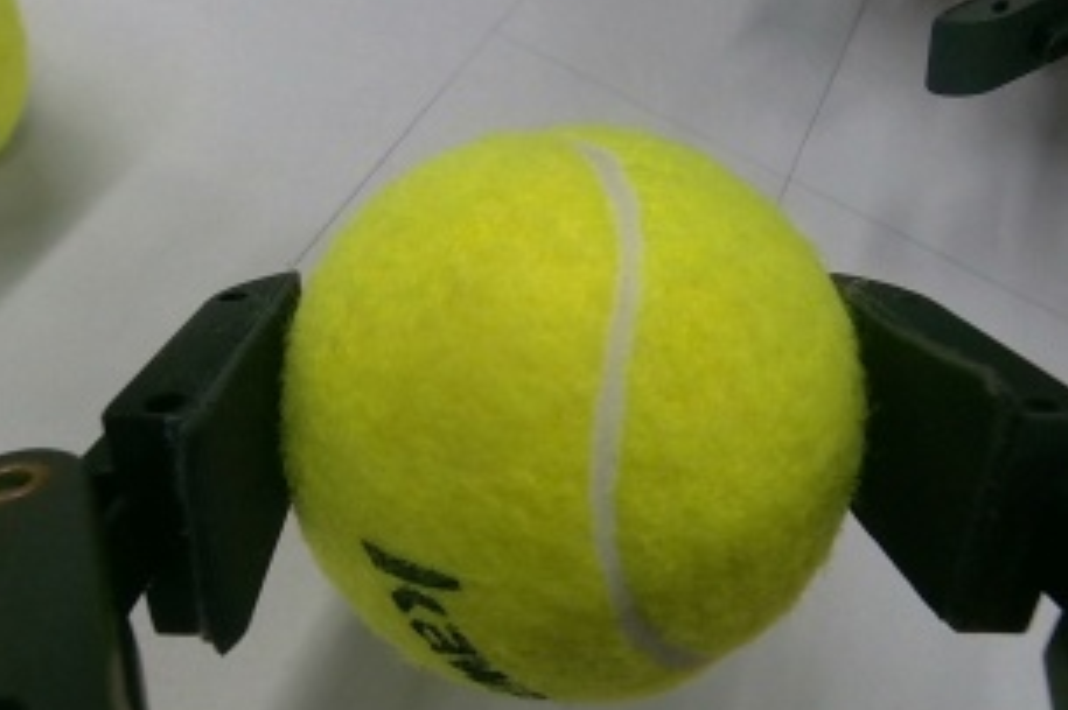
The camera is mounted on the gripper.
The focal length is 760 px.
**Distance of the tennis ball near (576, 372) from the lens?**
~0.058 m

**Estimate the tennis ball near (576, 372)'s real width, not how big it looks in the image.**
~0.055 m

